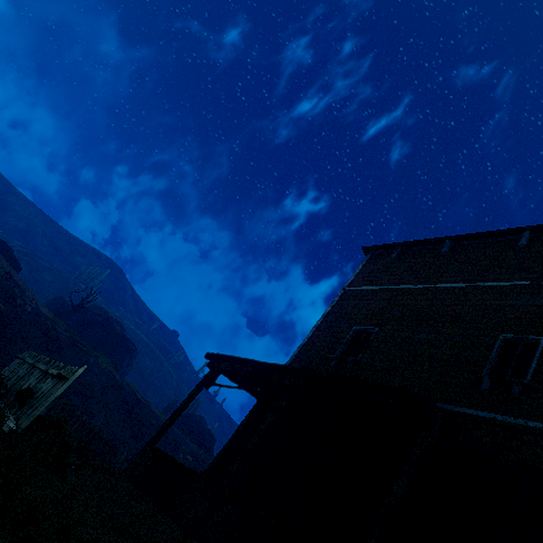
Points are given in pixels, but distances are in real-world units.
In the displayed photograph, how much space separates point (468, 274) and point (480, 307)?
1.56 m

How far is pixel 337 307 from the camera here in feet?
45.6

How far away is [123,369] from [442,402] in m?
35.7

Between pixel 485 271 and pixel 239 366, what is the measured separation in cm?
714

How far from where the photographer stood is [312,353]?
1250 cm

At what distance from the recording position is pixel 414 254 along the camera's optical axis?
46.5 ft

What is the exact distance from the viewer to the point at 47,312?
2878 centimetres

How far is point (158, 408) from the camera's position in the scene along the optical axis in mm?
56224

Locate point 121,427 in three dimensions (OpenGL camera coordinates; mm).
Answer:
(-9598, -10015, -25048)

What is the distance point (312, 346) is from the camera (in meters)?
12.8

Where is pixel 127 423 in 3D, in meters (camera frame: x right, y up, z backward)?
(-9.46, -10.06, -25.85)

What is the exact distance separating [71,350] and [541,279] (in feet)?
84.5

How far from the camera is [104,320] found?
38057mm

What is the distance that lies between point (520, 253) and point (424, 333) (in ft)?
11.3

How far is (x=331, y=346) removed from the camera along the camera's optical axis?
12299mm

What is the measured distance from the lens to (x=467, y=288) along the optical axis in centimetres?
1140

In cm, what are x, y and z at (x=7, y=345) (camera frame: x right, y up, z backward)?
(-1491, -426, -2224)
